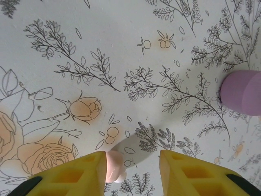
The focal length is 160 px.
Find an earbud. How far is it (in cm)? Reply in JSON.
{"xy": [113, 165], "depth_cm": 10.7}
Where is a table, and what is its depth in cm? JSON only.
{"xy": [122, 61], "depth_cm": 10.2}
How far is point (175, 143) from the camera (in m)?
0.145
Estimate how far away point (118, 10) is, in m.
0.092
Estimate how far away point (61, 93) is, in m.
0.091
